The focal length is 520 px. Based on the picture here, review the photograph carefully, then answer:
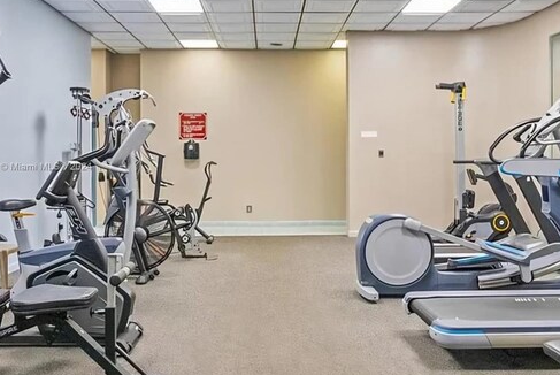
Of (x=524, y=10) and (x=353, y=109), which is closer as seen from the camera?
(x=524, y=10)

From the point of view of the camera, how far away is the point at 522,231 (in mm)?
4494

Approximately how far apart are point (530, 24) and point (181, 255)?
5.30 meters

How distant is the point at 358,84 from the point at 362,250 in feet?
12.7

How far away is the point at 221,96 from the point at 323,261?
12.6 feet

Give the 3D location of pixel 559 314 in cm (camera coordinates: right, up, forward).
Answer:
(156, -71, 285)

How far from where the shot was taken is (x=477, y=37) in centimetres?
727

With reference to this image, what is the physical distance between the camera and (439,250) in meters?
5.42

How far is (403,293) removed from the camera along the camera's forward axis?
161 inches

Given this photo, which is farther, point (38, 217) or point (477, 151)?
point (477, 151)

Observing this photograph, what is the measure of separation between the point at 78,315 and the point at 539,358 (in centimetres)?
261

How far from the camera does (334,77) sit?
8545 mm

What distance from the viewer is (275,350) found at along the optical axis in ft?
10.1

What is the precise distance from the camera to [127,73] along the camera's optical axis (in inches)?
361

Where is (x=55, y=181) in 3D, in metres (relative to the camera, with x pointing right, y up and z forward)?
(-1.22, 0.04, 2.93)

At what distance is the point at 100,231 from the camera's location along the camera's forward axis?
7.43 meters

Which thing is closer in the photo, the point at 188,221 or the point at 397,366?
the point at 397,366

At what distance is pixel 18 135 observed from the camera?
18.2 feet

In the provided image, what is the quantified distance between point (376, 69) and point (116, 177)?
4250mm

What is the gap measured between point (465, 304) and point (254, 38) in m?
5.68

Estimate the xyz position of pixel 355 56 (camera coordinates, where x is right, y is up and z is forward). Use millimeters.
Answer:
(1089, 1871, 7367)

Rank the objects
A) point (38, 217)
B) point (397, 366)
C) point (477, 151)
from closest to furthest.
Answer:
point (397, 366) → point (38, 217) → point (477, 151)

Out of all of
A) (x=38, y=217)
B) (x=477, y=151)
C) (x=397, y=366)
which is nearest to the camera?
(x=397, y=366)
